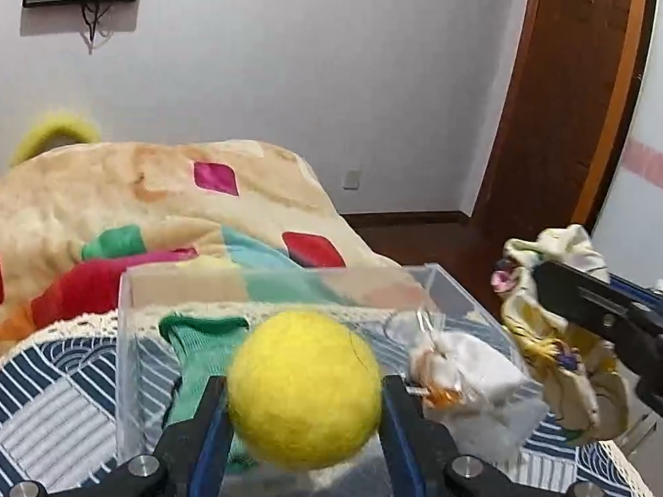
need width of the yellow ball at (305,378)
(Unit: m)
0.042 m.

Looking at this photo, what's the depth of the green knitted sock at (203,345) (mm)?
222 mm.

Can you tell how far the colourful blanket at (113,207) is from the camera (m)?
0.615 m.

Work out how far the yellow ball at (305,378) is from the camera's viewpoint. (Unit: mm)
105 mm.

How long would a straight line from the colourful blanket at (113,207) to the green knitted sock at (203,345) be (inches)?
19.5 in.

